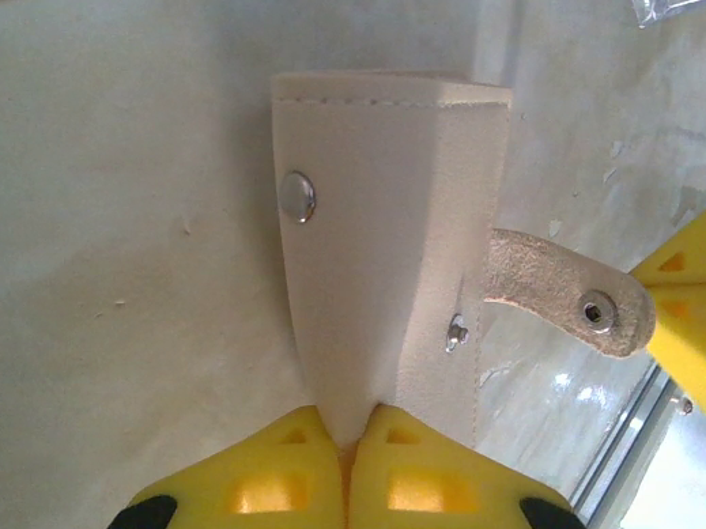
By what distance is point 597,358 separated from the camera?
237 mm

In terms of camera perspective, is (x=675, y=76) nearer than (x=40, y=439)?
No

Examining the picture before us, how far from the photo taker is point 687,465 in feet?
1.373

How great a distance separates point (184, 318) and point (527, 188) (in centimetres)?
11.2

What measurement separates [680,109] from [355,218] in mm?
218

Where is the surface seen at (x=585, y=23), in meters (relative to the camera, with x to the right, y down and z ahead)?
(0.072, -0.075, 0.164)

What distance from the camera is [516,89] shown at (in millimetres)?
148

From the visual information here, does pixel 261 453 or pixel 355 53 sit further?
pixel 355 53

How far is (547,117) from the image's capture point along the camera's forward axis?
162mm

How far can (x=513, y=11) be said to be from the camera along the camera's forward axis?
0.454 feet

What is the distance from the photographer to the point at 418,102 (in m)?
0.085

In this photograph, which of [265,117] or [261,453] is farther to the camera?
[265,117]

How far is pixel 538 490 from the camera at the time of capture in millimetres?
67

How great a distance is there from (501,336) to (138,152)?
129 millimetres

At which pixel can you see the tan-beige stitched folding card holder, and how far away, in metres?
(392, 229), 0.088 metres

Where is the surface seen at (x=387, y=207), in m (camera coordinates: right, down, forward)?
(0.005, -0.009, 0.086)

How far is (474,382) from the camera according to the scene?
5.46 inches

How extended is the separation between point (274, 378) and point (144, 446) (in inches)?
1.12
